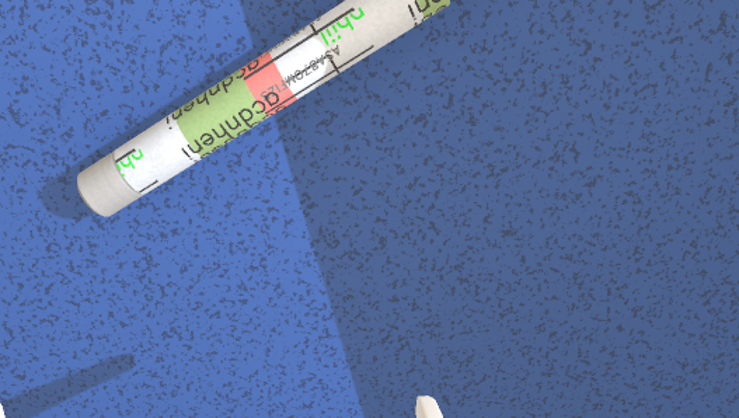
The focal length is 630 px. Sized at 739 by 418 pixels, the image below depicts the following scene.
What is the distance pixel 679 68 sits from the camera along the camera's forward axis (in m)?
0.178

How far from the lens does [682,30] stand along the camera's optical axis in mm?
175

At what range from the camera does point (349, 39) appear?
0.491 ft

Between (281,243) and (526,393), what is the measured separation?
0.318ft

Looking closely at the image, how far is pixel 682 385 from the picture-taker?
21.8 centimetres

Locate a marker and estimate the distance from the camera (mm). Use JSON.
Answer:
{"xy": [296, 66], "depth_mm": 150}

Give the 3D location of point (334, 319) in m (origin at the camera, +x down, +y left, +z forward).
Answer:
(0.034, 0.011, 0.192)

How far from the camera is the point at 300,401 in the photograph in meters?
0.202

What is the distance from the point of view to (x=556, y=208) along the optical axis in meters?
0.188

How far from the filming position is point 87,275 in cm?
17.6

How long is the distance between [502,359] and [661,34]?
102 millimetres

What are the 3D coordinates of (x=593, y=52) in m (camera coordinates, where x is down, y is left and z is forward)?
(-0.039, -0.056, 0.173)

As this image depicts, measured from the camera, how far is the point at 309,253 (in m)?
0.183
